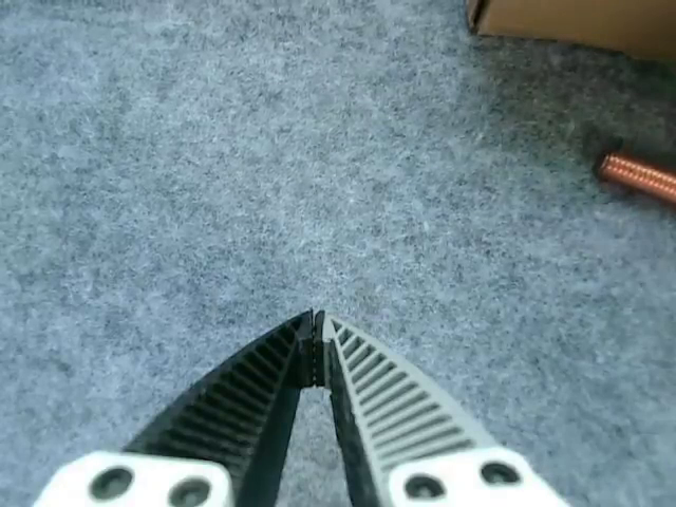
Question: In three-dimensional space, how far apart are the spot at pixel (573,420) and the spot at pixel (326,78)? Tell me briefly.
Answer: distance from the spot at pixel (573,420) to the spot at pixel (326,78) is roughly 124 mm

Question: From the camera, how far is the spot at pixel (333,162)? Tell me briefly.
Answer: The distance from the camera to the spot at pixel (333,162) is 146 mm.

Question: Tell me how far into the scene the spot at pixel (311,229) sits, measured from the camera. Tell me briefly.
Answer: Along the camera's viewing axis, the spot at pixel (311,229) is 144 mm out.

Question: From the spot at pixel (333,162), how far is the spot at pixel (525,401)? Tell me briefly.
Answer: Straight-line distance, the spot at pixel (333,162) to the spot at pixel (525,401): 90 mm.

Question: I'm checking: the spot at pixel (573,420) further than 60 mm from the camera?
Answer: yes

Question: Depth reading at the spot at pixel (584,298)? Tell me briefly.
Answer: Measured from the camera, the spot at pixel (584,298) is 139 mm away.

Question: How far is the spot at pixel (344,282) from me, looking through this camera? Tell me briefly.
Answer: The depth of the spot at pixel (344,282) is 142 mm.

